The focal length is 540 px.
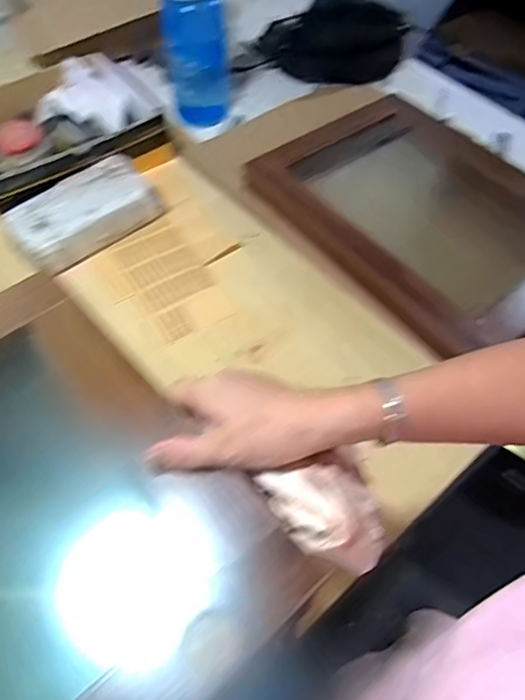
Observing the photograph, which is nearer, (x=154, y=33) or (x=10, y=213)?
(x=10, y=213)

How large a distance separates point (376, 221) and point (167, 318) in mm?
440

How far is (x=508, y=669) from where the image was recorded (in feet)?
0.89

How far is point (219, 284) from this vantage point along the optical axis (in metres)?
0.78

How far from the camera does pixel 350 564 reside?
35.9cm

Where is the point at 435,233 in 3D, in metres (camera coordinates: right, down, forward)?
(0.295, -0.198, 0.910)

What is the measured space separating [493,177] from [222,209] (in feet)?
1.44

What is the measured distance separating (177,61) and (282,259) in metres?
0.45

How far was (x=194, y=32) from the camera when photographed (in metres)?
0.90

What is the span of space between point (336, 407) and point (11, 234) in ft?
1.90

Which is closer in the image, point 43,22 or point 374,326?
point 374,326

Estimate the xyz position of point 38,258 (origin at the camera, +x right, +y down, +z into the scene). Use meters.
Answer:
(-0.308, -0.126, 0.740)

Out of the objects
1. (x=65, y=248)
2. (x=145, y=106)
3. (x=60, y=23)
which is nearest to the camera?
(x=65, y=248)

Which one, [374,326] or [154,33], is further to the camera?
[154,33]

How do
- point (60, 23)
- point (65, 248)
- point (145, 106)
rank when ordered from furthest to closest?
point (60, 23), point (145, 106), point (65, 248)

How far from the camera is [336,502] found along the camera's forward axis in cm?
34.4

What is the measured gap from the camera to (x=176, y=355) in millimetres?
694

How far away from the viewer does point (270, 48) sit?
114.4 centimetres

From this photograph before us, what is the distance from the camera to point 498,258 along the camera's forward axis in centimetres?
85.2

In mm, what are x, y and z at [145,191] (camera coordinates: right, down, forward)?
(-172, -233, 791)

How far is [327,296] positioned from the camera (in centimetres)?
77.8

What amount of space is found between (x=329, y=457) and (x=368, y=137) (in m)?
0.74

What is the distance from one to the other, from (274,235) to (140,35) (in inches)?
23.88
